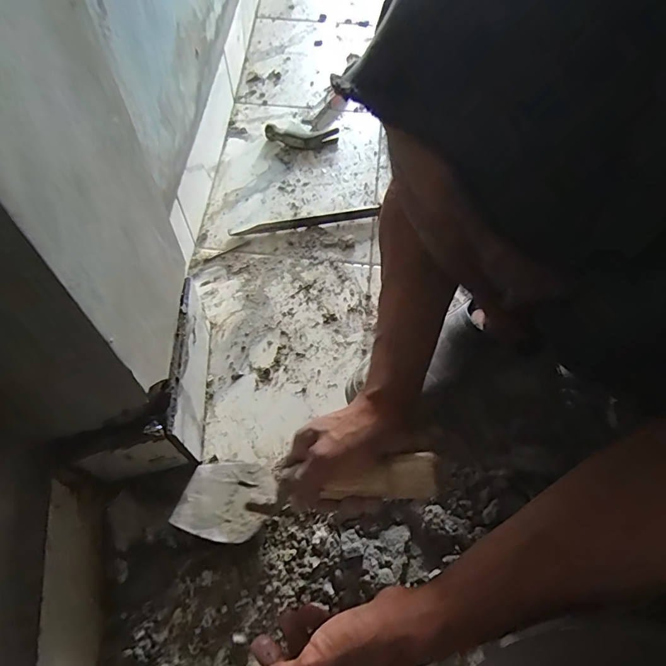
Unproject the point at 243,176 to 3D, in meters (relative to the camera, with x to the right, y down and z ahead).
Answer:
(-0.150, -0.260, 0.712)

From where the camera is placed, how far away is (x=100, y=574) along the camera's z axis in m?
0.381

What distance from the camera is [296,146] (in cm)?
75.2

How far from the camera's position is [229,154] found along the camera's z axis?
0.741 metres

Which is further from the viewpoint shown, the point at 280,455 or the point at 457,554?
the point at 280,455

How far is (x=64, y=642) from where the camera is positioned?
1.136ft

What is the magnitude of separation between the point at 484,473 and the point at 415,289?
0.685 ft

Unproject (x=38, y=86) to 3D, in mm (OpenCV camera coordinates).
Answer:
(-140, -117, 204)

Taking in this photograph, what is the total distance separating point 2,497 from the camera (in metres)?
0.275

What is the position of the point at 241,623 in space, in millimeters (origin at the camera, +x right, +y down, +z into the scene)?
(-79, 250, 368)

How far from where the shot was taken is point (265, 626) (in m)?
0.369

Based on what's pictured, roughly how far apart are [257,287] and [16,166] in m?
0.398

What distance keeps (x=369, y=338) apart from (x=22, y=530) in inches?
14.99

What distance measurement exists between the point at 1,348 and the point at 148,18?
1.341 feet

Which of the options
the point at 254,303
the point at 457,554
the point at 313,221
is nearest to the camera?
the point at 457,554

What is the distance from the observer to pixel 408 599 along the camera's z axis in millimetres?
283

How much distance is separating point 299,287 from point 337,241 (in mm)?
98

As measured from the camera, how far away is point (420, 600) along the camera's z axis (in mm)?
277

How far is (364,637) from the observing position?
27.0 cm

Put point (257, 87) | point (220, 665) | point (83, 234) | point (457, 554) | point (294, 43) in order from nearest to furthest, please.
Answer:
1. point (83, 234)
2. point (220, 665)
3. point (457, 554)
4. point (257, 87)
5. point (294, 43)

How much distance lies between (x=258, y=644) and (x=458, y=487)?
226 mm

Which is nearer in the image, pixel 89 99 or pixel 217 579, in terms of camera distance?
pixel 89 99

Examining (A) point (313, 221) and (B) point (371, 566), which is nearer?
(B) point (371, 566)
